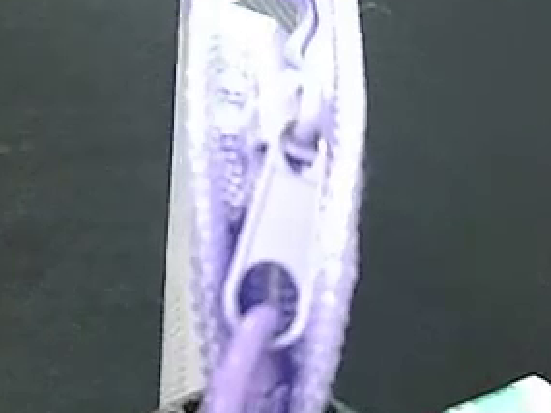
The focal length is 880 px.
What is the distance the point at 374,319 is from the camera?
0.386 metres

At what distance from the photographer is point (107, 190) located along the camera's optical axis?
400 millimetres

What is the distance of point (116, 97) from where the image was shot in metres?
0.424

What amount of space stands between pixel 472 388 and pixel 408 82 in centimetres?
16.3

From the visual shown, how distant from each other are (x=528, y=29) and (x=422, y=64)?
68 millimetres

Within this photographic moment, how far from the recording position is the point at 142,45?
0.441m

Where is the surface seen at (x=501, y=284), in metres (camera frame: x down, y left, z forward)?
(0.036, -0.105, 0.403)

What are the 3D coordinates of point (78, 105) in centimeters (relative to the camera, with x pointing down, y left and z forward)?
(-4.7, 9.2, 42.0)

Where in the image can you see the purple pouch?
[263,105]

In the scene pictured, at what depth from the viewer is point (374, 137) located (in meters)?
0.433

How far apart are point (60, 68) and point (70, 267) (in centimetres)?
10.5

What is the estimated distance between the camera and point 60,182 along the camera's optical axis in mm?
399

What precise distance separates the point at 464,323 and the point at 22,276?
0.638ft

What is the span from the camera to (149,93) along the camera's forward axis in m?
0.428

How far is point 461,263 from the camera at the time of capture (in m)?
0.405
